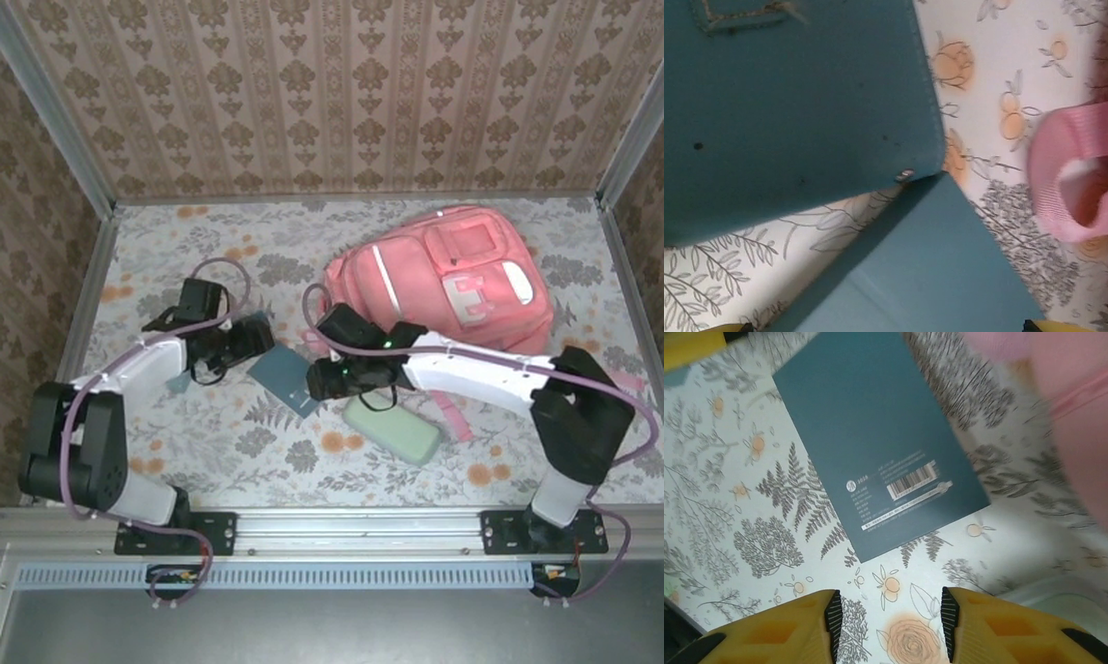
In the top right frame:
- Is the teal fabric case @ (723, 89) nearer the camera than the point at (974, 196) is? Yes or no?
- Yes.
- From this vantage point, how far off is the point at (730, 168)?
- 4.1 inches.
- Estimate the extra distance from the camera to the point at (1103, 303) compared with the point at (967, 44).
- 2.1 inches.
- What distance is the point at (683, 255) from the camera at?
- 4.6 inches.
